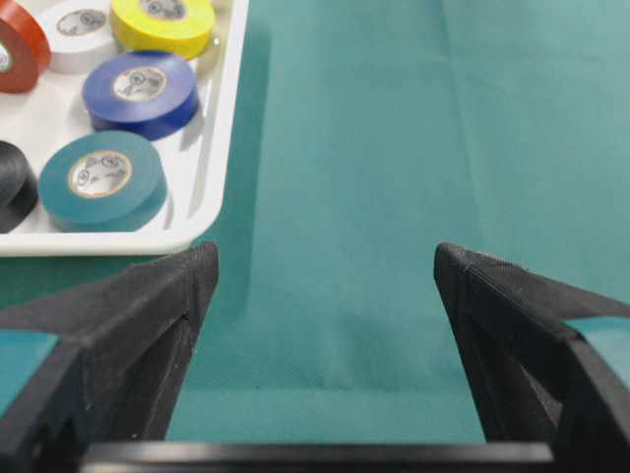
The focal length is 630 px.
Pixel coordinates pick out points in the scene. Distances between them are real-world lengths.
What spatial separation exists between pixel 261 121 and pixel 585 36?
0.847 ft

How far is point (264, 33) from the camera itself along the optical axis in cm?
48.6

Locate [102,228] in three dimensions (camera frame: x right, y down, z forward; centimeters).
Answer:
(-11.5, -0.2, 35.7)

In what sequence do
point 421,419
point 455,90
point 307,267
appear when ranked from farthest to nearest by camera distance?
point 455,90
point 307,267
point 421,419

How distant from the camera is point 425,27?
0.49 meters

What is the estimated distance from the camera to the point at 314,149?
406mm

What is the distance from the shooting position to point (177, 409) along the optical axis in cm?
30.0

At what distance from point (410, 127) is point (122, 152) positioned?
0.19 metres

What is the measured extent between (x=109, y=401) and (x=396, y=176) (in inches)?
11.27

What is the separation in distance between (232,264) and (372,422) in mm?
116

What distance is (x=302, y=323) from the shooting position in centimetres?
32.7

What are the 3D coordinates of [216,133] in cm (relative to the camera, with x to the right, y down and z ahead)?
(-5.1, -5.6, 35.9)

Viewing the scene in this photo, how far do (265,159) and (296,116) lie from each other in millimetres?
45

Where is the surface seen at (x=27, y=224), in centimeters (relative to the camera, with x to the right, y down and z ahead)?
(-16.7, -0.5, 37.6)

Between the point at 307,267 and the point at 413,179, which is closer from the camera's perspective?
the point at 307,267

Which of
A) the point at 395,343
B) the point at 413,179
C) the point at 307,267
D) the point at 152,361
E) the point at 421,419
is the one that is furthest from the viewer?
the point at 413,179

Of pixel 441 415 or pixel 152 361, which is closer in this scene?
pixel 152 361

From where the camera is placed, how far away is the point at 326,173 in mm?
393

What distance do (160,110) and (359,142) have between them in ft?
0.43

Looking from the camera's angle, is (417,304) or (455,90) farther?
(455,90)

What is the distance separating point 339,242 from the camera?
359 millimetres

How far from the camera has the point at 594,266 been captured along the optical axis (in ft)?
1.13

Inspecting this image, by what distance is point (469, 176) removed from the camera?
388 mm
